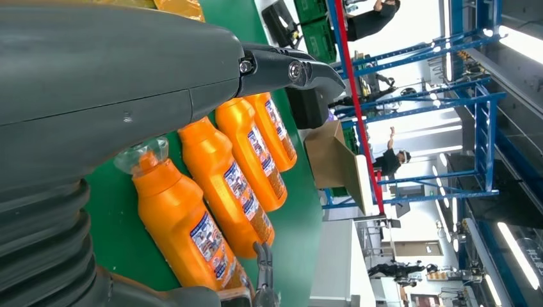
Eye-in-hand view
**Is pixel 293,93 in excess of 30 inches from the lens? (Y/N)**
Y

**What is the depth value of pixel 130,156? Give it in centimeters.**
31.1 centimeters

